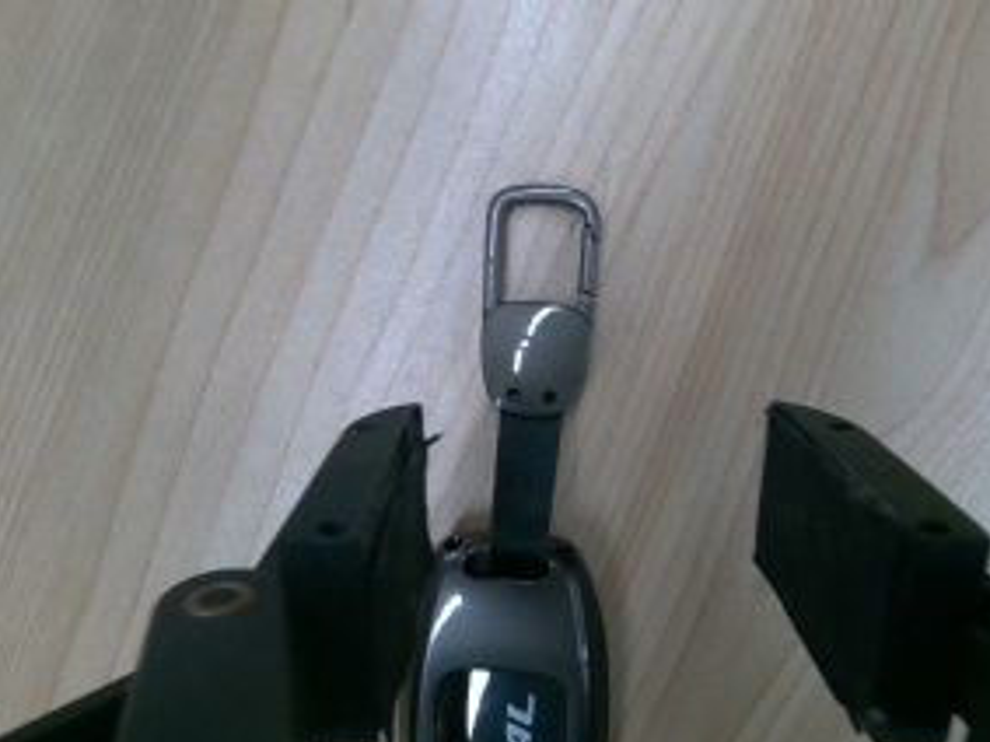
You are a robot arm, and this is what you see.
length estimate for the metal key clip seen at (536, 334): 0.042 meters.
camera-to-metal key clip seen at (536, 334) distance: 0.139 meters.
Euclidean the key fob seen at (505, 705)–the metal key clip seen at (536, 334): 0.069 meters.
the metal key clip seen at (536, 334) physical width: 0.020 meters.
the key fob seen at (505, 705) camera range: 0.142 meters.
